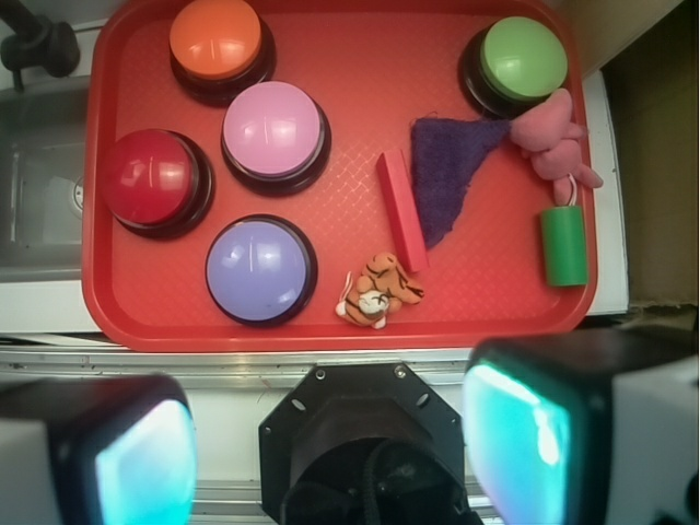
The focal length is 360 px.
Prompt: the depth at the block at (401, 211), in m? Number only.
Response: 0.261

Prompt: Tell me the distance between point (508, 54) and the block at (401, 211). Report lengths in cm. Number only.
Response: 15.1

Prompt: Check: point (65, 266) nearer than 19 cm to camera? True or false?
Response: False.

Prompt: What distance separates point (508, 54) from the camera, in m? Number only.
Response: 0.265

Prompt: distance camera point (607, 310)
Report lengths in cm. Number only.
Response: 29.4

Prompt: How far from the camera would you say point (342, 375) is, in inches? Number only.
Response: 10.9

